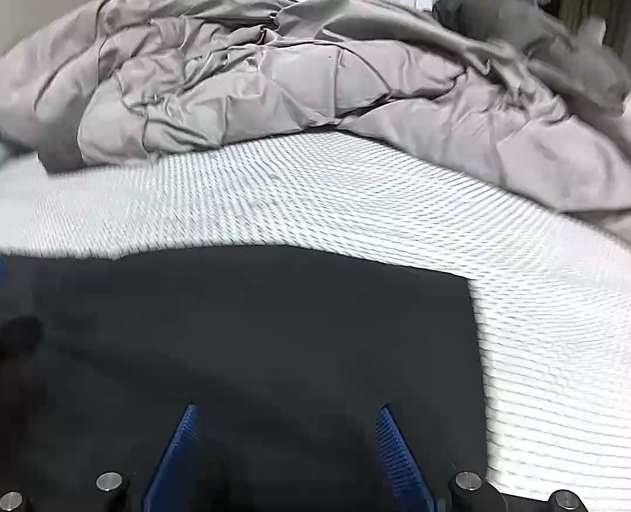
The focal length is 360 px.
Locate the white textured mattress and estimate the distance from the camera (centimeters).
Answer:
[563,358], 21.7 centimeters

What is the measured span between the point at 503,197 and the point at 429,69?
0.243 metres

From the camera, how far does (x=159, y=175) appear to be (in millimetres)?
443

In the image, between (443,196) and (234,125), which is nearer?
(443,196)

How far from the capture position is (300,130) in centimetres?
57.3

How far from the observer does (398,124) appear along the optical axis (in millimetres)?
498

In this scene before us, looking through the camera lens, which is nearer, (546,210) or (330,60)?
(546,210)

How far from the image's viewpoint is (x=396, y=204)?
0.381 m

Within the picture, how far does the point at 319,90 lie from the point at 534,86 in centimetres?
34.6

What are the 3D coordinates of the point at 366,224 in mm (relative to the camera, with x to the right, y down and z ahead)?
(50, -31, 348)

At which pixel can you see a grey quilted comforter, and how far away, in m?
(271, 72), 0.553 m

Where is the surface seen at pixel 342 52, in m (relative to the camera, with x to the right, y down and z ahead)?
(0.055, -0.366, 0.562)

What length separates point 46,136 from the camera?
21.54 inches

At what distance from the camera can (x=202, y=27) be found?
641 mm

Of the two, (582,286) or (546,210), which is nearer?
(582,286)

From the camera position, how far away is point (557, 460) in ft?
0.509

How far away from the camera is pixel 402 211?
36.9 centimetres

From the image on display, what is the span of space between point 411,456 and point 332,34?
2.303ft

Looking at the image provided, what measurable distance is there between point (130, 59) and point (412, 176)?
0.591 metres
